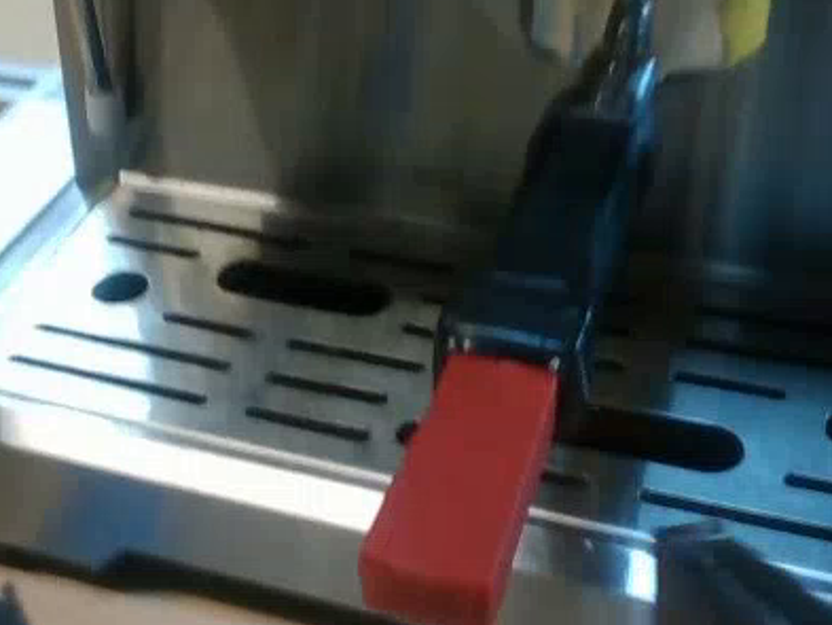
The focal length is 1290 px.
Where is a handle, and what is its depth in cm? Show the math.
Location: (437, 551)
Opposite edges: (401, 470), (526, 511)
Size in the image = √((526 − 401)² + (511 − 470)²) = 132 px
True size ≈ 2.1 cm
Depth = focal length × true size / size in the image = 1290 × 2.1 / 132 = 20.5 cm
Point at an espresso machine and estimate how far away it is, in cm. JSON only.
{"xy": [382, 308], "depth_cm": 39.6}
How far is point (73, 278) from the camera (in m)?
0.416
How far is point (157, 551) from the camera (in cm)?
36.4
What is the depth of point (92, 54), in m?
0.423
